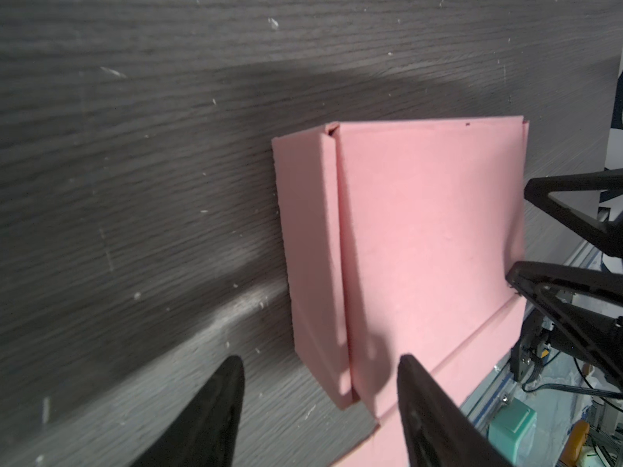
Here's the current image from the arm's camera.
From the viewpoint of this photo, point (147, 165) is 92 mm away.
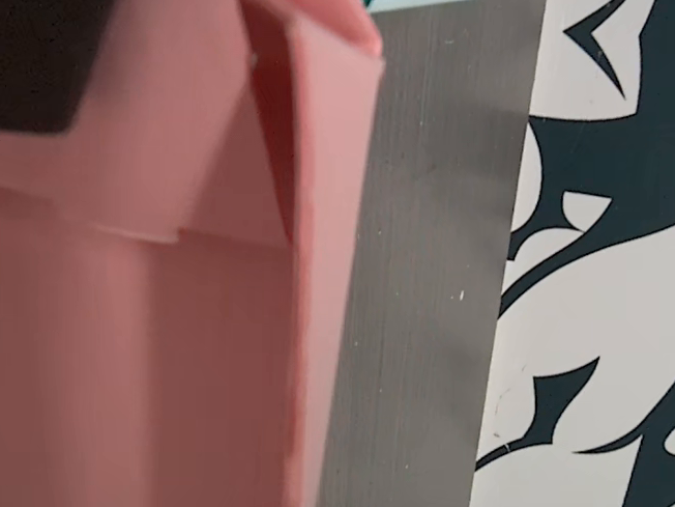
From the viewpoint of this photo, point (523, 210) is 616 mm away.
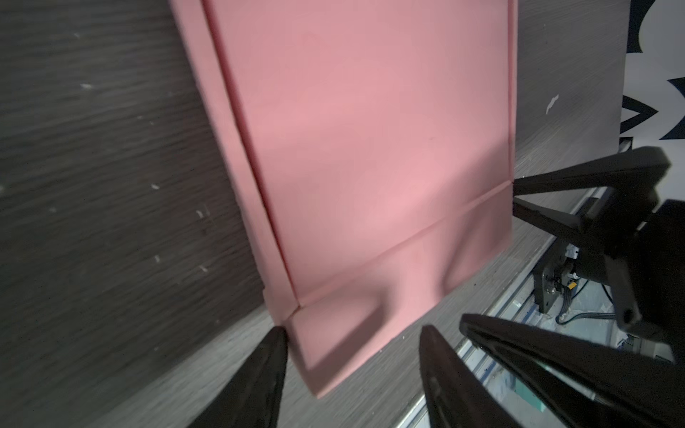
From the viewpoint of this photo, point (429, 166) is 106 mm away.
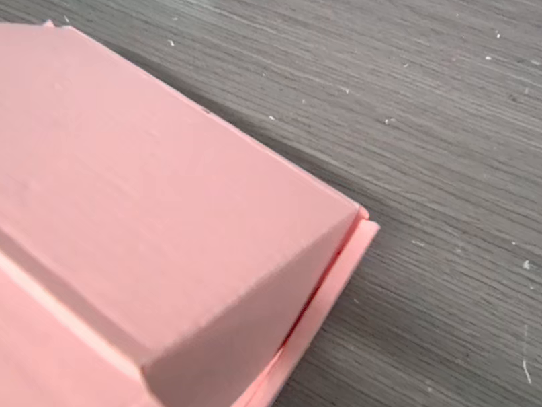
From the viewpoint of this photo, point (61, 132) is 115 mm away.
